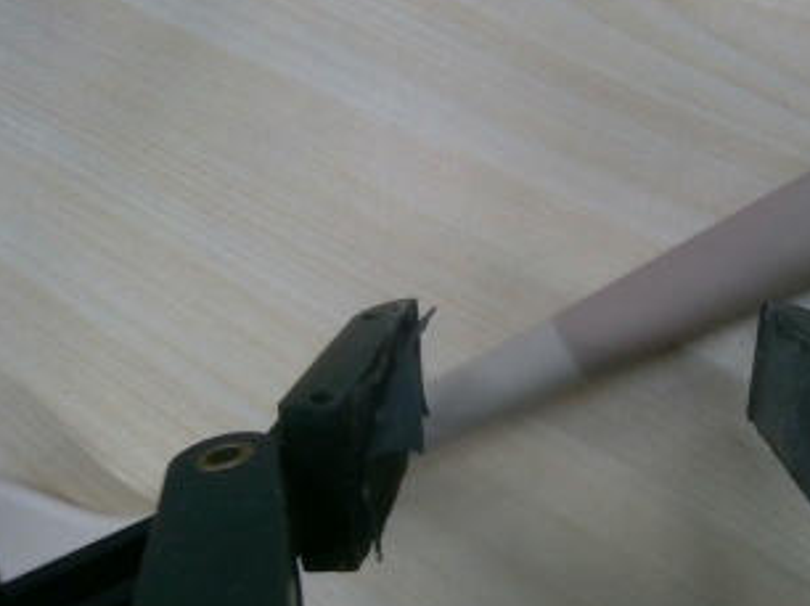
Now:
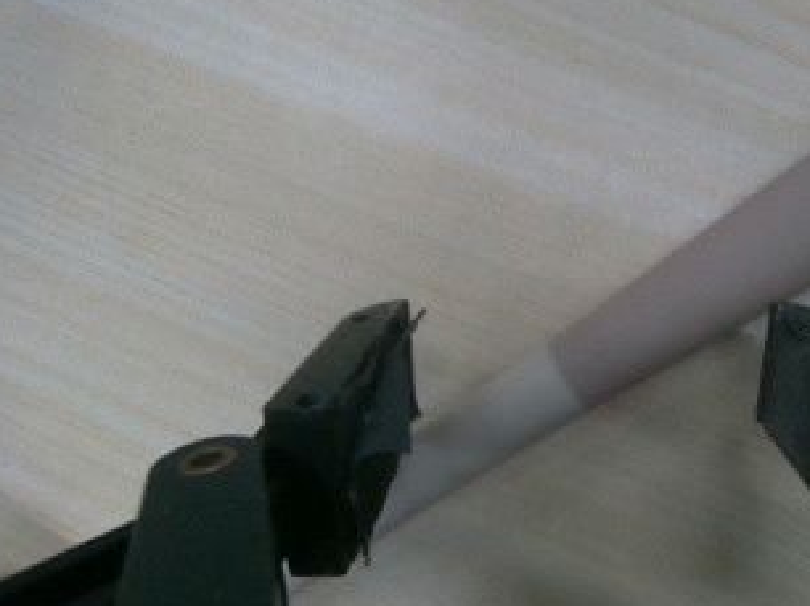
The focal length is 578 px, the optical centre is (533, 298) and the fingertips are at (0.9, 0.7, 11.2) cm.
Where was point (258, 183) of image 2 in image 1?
[325, 175]
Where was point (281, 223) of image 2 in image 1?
[338, 209]
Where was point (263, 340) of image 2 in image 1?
[305, 304]
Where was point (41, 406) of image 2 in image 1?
[105, 344]
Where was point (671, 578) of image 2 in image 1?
[649, 562]
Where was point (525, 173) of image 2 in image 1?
[552, 184]
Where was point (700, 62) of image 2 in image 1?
[712, 106]
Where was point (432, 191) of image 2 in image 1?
[470, 193]
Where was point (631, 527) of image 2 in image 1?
[617, 508]
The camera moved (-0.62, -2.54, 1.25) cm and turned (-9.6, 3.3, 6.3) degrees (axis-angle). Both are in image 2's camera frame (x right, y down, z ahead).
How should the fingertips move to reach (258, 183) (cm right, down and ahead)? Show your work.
Same point in image 1: (325, 175)
Lens distortion: small
Corrected for the turn = (325, 175) rotated by (9.6, -3.3, -6.3) degrees = (256, 93)
Disparity in y = 93 - 183 = -90 px
Pixels from centre = 93 - 298 = -205 px
Depth = (focal length * move down - pixels from centre * move ahead) / disparity = (578 * (-2.54) - (-205) * 1.25) / (-90) = (-1468.12 - (-256.25)) / (-90) = -1211.87 / (-90) = 13.5 cm
Right of the camera = (x - centre x) * depth / focal length = (258 - 533) * 13.5 / 578 = -6.4 cm
Down from the camera = (y - centre y) * depth / focal length = (183 - 298) * 13.5 / 578 = -2.7 cm
From the fingertips = (right, down, depth) - fingertips = (-6.4, -2.7, 13.5) - (0.9, 0.7, 11.2) = (-7.3, -3.4, 2.3) cm
Would the fingertips close on that exact spot? no
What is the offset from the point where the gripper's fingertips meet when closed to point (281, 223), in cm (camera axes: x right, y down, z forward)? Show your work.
Same point in image 1: (338, 209)
Lens distortion: small
Corrected for the turn = (338, 209) rotated by (9.6, -3.3, -6.3) degrees = (277, 129)
Disparity in y = 129 - 223 = -94 px
Pixels from centre = 129 - 298 = -169 px
Depth = (focal length * move down - pixels from centre * move ahead) / disparity = (578 * (-2.54) - (-169) * 1.25) / (-94) = (-1468.12 - (-211.25)) / (-94) = -1256.87 / (-94) = 13.4 cm
Right of the camera = (x - centre x) * depth / focal length = (281 - 533) * 13.4 / 578 = -5.8 cm
Down from the camera = (y - centre y) * depth / focal length = (223 - 298) * 13.4 / 578 = -1.7 cm
From the fingertips = (right, down, depth) - fingertips = (-5.8, -1.7, 13.4) - (0.9, 0.7, 11.2) = (-6.7, -2.4, 2.2) cm
Would the fingertips close on that exact spot? no
